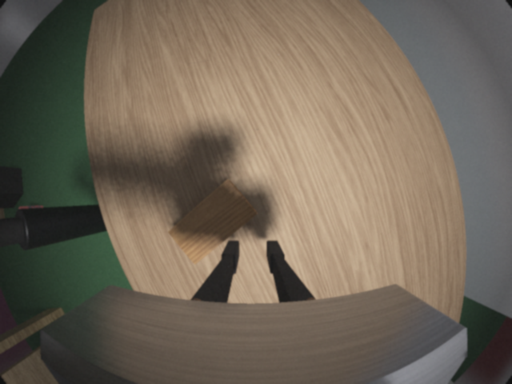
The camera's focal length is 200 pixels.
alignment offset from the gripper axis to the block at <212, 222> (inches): 1.5 to the left, 0.8 up
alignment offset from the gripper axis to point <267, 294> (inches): 0.7 to the right, 2.8 down
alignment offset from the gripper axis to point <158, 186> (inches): 4.3 to the left, 2.2 up
